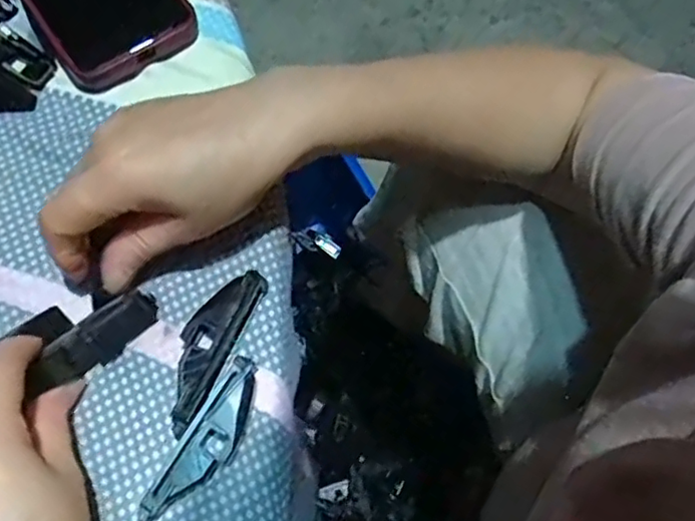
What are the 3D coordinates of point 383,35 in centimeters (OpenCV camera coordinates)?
(7.8, -48.9, 138.0)

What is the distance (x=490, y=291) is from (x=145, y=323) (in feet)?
0.800

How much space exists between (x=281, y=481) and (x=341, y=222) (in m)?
0.906

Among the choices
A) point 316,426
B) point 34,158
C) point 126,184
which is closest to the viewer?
point 126,184

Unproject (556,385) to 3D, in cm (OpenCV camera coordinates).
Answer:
(15.3, 9.1, 46.6)

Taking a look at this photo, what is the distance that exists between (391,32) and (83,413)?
1.245 m

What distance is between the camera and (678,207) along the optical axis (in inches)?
11.16

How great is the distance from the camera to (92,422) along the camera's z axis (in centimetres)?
29.8

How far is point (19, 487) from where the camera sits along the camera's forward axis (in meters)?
0.228

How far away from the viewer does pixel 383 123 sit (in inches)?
11.74

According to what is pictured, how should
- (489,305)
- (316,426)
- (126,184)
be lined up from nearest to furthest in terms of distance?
(126,184) < (489,305) < (316,426)

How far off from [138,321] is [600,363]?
1.029 feet

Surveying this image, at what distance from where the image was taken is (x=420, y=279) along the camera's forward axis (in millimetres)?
489

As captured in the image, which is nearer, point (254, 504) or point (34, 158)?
point (254, 504)

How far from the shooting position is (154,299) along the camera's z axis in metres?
0.316

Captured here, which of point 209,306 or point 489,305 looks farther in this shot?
point 489,305

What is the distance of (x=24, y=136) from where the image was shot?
0.351 meters

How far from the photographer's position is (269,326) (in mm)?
315

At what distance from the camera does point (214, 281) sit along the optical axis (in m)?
0.322

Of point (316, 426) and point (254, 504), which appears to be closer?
point (254, 504)

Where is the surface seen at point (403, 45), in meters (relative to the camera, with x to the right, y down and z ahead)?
(0.124, -0.474, 1.401)

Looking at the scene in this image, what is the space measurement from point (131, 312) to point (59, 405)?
0.168ft

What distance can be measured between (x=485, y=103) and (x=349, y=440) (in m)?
0.705
